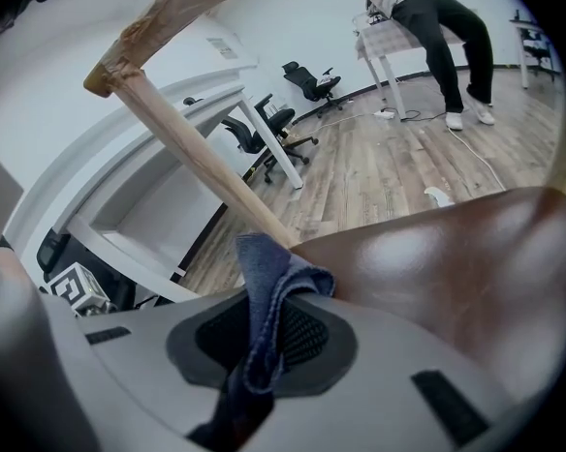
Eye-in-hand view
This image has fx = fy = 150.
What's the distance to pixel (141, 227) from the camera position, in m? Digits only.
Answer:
0.908
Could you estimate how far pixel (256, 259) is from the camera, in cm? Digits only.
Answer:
9.5
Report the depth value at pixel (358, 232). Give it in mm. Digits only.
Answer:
132
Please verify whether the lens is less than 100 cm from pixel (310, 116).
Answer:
no
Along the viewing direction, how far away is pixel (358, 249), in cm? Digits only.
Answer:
12.2
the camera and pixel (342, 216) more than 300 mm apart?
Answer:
yes
